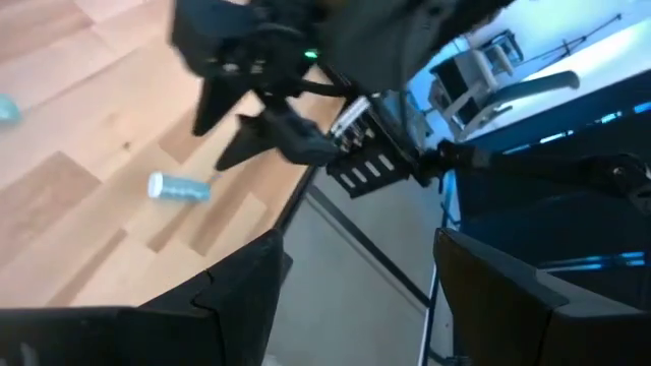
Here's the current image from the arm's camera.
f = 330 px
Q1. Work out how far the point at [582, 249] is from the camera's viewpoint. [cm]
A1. 181.5cm.

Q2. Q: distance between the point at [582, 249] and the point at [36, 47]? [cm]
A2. 231.6cm.

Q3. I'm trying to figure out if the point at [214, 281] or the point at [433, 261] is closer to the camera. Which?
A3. The point at [214, 281].

